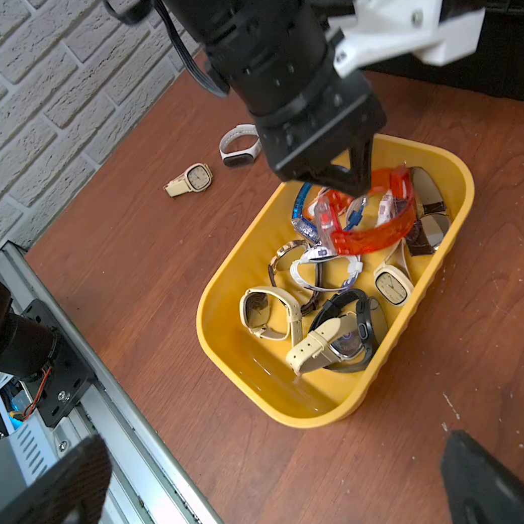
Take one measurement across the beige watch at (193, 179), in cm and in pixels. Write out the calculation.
Physical size ≈ 6.6 cm
Opposite edges: (172, 196), (209, 168)
Apparent size = sqrt((209 - 172)^2 + (196 - 168)^2) = 46 px
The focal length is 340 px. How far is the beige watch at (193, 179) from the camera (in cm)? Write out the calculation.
Depth = focal length * physical size / apparent size = 340 * 6.6 / 46 = 48.8 cm
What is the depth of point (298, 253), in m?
0.355
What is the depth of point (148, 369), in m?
0.378
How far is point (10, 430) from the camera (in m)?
0.404
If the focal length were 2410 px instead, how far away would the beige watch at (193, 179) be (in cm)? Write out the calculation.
Depth = focal length * physical size / apparent size = 2410 * 6.6 / 46 = 345.8 cm
